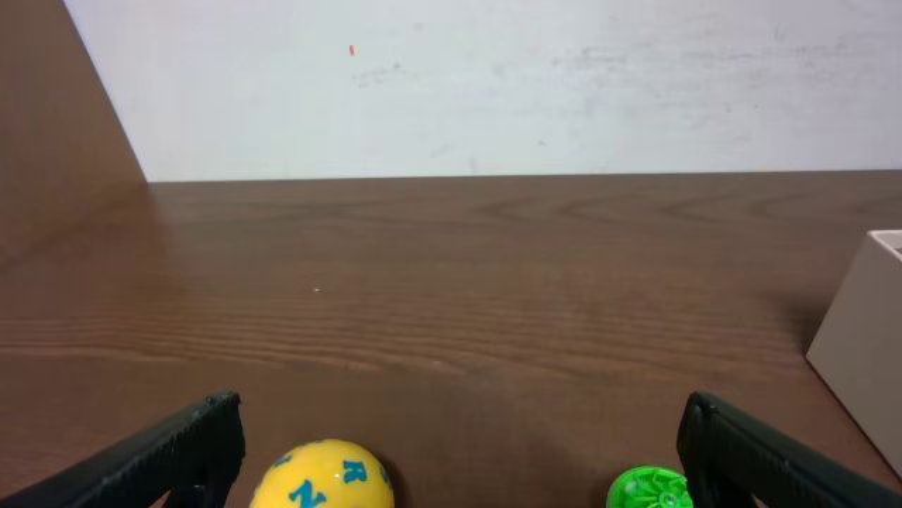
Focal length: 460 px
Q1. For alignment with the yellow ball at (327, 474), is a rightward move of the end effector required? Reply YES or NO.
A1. NO

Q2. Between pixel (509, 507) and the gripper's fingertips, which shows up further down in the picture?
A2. pixel (509, 507)

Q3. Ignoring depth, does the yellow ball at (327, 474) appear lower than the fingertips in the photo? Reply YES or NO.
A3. YES

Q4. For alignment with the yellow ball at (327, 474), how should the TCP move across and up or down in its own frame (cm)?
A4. 5.4 cm left, then 10.1 cm down

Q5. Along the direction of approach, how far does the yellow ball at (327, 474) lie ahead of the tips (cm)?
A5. 6.5 cm

